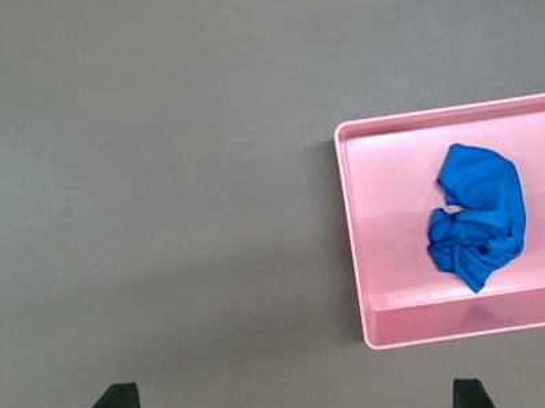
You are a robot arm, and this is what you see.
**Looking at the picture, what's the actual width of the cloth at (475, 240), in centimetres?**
Approx. 10.3 centimetres.

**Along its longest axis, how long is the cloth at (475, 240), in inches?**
Approx. 6.3 inches.

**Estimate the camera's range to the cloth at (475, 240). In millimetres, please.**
Approx. 610 millimetres.

